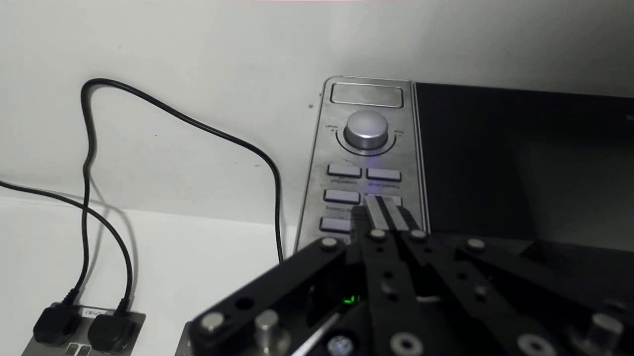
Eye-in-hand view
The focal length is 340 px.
1. Find the depth of the round silver knob at pixel (366, 127). Report lengths in centimeters. Roughly is fine. Just the number.
25
2. How much is the distance from the spot at pixel (208, 330) to the round silver knob at pixel (366, 127), in centimeters? Roughly is fine. Just the number.
19
3. For this photo, is the spot at pixel (35, 241) or the spot at pixel (208, 330) closer to the camera?
spot at pixel (208, 330)
4. What's the as-the-crow-flies distance from the spot at pixel (35, 241) to the spot at pixel (399, 84), in centimeters? Roughly is fine. Just the number.
61
